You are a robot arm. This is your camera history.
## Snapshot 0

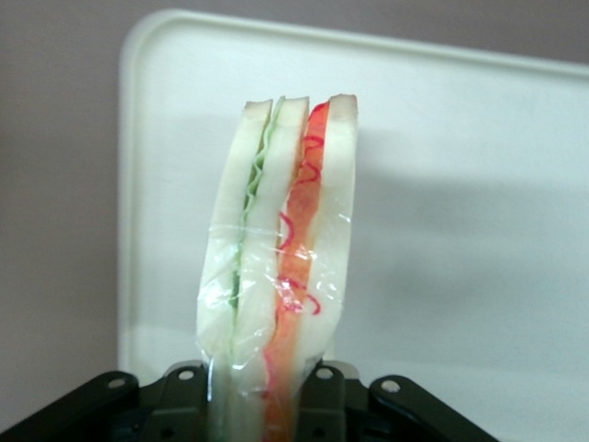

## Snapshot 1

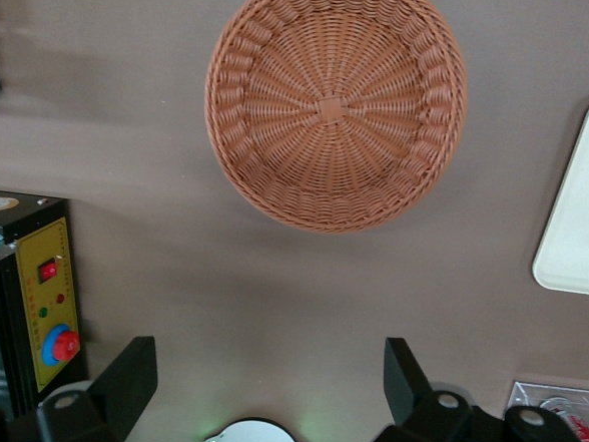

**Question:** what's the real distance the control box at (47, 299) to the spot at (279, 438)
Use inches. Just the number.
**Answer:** 16.3

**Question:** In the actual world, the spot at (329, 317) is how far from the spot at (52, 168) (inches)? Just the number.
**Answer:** 17.9

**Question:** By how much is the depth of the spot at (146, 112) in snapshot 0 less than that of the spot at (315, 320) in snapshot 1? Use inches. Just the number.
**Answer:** 14.0

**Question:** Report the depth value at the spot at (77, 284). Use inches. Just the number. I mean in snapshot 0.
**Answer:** 11.1

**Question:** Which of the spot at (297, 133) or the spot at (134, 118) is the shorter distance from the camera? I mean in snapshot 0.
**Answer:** spot at (297, 133)

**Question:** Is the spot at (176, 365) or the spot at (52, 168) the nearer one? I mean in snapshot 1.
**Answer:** spot at (52, 168)

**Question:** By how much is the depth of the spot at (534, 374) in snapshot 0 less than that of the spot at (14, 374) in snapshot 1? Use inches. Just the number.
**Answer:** 9.9

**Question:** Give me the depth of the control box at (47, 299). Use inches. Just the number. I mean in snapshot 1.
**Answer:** 21.2

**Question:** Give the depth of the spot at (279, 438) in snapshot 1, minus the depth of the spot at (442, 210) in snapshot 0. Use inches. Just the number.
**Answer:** 15.8

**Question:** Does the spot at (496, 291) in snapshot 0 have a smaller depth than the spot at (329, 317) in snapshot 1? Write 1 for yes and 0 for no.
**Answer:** 1

